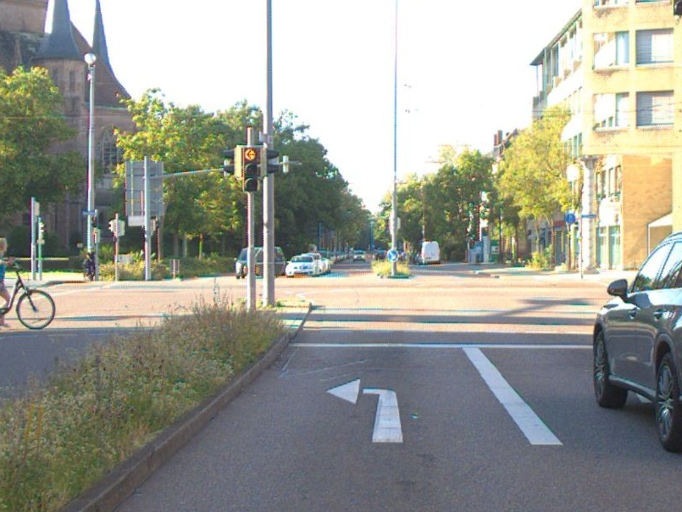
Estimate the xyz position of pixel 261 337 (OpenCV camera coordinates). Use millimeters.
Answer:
(-1023, 1001, 17571)

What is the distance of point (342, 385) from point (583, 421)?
3535 mm

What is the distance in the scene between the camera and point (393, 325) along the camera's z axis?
82.0ft

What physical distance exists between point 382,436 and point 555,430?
1514 mm

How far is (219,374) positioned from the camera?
13.6 m

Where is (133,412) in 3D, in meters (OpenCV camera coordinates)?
(-1.43, 1.03, 9.51)

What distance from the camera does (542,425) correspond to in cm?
1168

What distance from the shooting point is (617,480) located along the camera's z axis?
9.02 m

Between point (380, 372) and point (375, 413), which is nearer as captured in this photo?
point (375, 413)

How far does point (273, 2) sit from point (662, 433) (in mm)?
20754

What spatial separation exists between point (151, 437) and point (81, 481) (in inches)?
93.7

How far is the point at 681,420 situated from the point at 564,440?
3.34ft

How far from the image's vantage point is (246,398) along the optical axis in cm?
1353

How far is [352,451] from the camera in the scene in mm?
10238

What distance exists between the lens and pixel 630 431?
448 inches

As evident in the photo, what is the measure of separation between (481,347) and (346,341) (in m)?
2.30

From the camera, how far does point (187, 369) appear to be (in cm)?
1316

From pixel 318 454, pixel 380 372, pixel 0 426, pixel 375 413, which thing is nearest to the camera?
pixel 0 426

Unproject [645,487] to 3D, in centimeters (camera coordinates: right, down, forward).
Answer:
(192, 139, 858)

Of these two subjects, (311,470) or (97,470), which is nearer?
(97,470)

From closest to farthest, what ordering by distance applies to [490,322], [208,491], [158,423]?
1. [208,491]
2. [158,423]
3. [490,322]

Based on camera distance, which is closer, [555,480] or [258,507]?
[258,507]

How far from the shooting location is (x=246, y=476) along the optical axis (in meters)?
9.04
